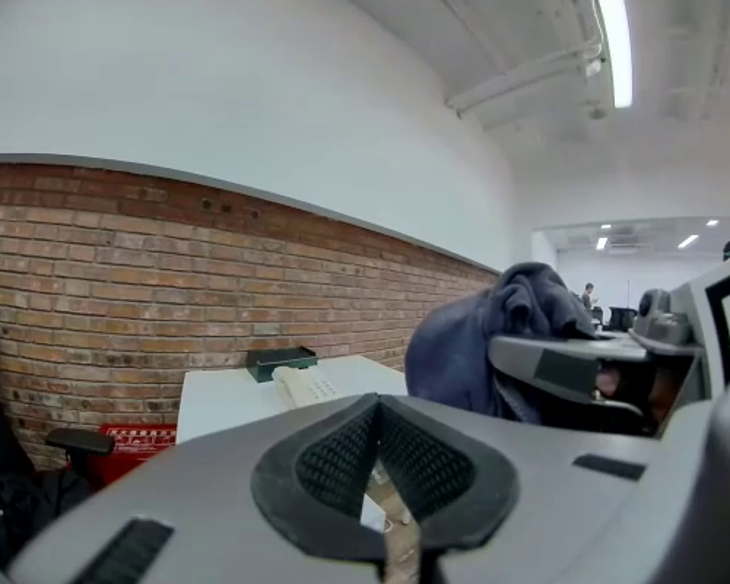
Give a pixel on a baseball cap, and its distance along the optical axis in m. not in view
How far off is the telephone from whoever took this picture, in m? about 0.592 m
